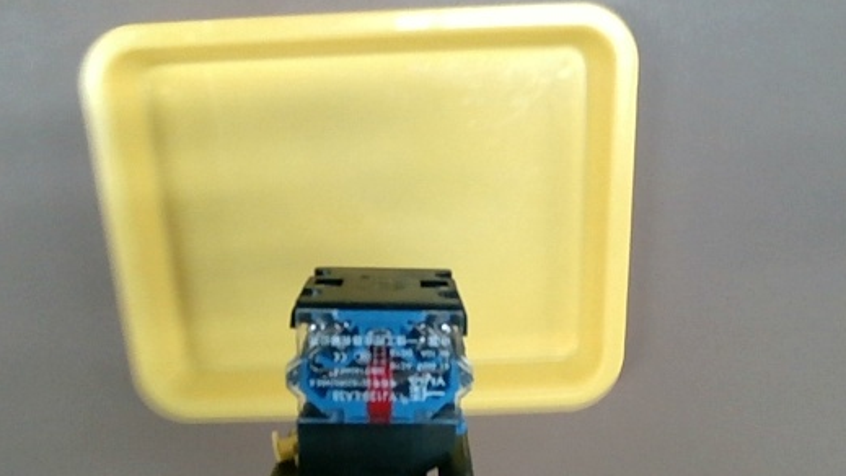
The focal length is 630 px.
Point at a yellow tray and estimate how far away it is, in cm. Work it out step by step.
Pixel: (269, 150)
Opposite edges: (105, 221), (630, 204)
Apparent size = √((630 - 105)² + (221 - 204)²) = 525 px
Real size ≈ 33.3 cm
Distance from the camera = focal length · real size / apparent size = 630 · 33.3 / 525 = 40.0 cm
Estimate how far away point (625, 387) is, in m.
0.456
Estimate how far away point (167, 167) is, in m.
0.418
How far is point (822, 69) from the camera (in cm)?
39.2
